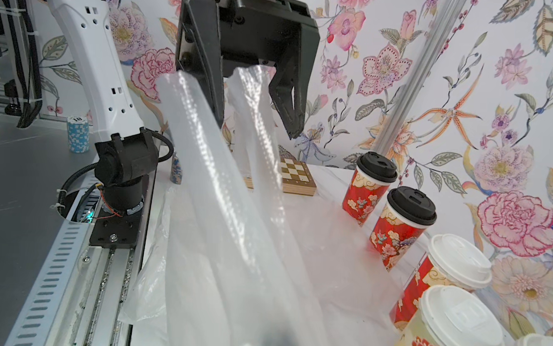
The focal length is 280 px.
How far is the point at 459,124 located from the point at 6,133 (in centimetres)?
111.2

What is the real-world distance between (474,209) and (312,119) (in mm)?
504

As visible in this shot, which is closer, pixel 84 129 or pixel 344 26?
pixel 84 129

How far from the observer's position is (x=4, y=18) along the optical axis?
0.598 metres

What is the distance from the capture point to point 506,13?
698 mm

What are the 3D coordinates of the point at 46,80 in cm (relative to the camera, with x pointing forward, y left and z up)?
(69.4, 56.0, 20.8)

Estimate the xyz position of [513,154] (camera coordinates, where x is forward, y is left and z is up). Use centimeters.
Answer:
(64.5, -54.6, 3.8)

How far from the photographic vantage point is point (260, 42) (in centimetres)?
22.2

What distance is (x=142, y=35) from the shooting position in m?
0.685

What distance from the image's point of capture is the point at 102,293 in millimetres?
397

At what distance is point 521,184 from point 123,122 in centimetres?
81.6

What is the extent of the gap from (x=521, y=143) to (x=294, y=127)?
679 mm

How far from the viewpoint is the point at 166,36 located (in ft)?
2.286

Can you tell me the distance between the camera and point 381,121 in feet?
3.198

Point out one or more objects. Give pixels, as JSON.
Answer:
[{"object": "bag handle", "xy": [254, 93]}]

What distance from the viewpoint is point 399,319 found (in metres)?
0.472

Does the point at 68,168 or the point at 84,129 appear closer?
the point at 68,168

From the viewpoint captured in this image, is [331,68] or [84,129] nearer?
[84,129]
